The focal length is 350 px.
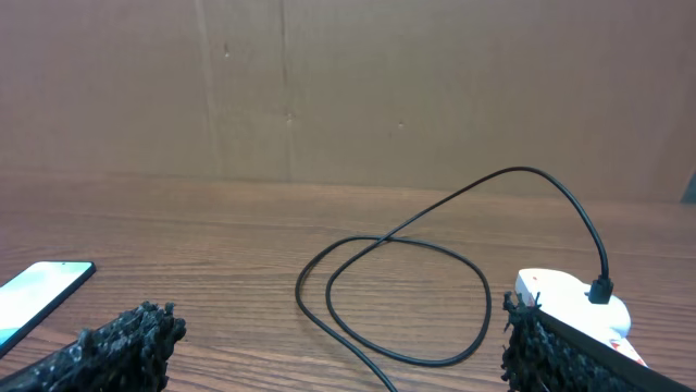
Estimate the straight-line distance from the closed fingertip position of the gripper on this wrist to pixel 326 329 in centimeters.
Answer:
24.8

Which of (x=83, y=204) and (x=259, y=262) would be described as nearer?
(x=259, y=262)

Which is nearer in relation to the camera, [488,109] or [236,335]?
[236,335]

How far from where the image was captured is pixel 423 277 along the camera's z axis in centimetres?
40.3

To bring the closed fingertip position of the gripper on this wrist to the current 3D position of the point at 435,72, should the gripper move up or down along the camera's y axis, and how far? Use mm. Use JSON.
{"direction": "up", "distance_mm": 226}

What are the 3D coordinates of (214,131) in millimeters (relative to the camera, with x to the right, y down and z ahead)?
(-235, -115, 639)

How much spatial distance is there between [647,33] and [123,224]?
0.794 m

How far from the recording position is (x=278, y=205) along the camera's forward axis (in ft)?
1.866

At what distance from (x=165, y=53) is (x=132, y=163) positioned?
0.229m

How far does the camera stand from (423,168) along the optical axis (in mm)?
614

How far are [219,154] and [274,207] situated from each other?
18.1 centimetres

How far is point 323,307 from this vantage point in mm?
360

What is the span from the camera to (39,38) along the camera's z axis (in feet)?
2.009

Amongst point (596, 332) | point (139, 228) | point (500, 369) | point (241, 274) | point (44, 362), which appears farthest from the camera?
point (139, 228)

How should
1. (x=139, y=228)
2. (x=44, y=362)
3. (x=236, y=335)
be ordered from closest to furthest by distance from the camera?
(x=44, y=362), (x=236, y=335), (x=139, y=228)

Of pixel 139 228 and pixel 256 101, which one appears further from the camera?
pixel 256 101

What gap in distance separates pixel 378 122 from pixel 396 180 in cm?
10.7

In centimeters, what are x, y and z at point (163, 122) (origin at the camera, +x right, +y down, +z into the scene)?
(-33.2, -13.2, 64.6)

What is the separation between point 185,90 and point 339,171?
306 mm

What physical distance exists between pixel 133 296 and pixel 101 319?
3.5 cm

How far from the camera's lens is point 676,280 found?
39.3 centimetres

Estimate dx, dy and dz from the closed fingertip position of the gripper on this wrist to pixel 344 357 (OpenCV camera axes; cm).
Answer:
(0.0, 10.6, 21.0)

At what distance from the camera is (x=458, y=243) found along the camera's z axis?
466 millimetres

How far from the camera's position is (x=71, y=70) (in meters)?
0.628

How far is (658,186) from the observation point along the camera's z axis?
1.872 feet

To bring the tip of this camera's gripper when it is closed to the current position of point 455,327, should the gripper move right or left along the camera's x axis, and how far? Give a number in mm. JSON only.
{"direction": "right", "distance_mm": 105}

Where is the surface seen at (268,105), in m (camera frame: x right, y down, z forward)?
(-0.132, -0.154, 0.609)
